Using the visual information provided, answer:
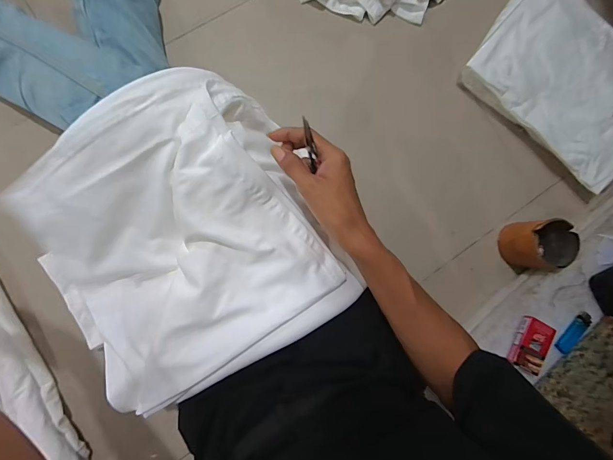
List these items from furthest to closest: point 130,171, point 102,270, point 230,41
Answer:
point 230,41, point 102,270, point 130,171

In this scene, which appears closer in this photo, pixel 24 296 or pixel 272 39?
pixel 24 296

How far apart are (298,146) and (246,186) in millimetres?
76

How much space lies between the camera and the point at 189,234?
1.304 feet

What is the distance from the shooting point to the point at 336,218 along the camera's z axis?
355mm

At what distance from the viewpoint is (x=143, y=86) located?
0.361 m

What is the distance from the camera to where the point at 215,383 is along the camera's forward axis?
0.400 m

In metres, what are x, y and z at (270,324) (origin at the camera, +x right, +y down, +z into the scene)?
(-0.041, 0.110, 0.400)

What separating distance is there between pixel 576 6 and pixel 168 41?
75.4 cm

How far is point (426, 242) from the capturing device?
63.6 centimetres

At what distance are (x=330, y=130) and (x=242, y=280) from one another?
14.54 inches

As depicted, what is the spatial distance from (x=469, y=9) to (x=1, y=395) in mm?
1028

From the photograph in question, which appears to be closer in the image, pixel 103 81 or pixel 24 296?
pixel 103 81

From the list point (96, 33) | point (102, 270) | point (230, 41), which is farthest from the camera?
point (230, 41)

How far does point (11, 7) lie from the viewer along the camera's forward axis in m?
0.485

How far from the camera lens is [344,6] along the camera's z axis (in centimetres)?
63.7

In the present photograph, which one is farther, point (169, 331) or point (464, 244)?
point (464, 244)

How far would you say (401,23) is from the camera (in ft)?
2.125

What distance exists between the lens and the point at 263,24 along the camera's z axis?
0.622 meters

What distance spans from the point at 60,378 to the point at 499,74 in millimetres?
903

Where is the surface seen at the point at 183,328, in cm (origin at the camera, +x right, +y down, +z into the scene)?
(-13.8, 11.0, 39.2)

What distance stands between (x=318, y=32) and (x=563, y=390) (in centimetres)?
75.0

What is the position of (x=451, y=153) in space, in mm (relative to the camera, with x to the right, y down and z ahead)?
(273, -144, 639)
